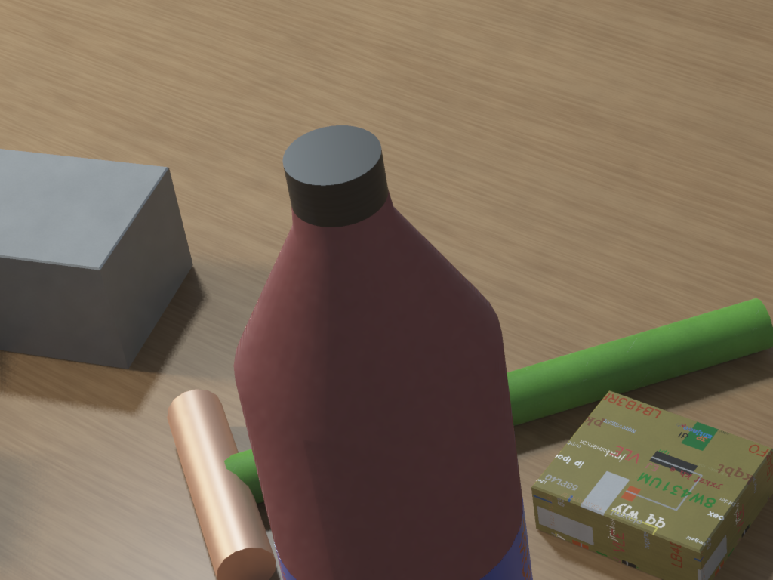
<question>From where the camera sits, does pixel <380, 127> lie nearer than the bottle at <377, 390>? Yes or no?</question>
<answer>No.</answer>
<question>What is the distance between pixel <10, 165> and the box at <654, 489>, measured point to point?</question>
<answer>39.2 cm.</answer>
<question>What distance separates pixel <380, 127> from the bottle at <377, 390>?</question>
<answer>54.9 cm.</answer>
<question>For this image, is pixel <667, 455> less than 200 cm away from the camera? Yes or no?</question>
<answer>Yes.</answer>
<question>I wonder if pixel <174, 294> is further away from the camera than pixel <603, 504>. Yes or no?</question>
<answer>Yes.</answer>
<question>How far from pixel <603, 504> is pixel <189, 559>?</question>
<answer>19.1 cm.</answer>
<question>So how far is pixel <667, 455> from pixel <174, 294>?</question>
<answer>30.0 cm.</answer>
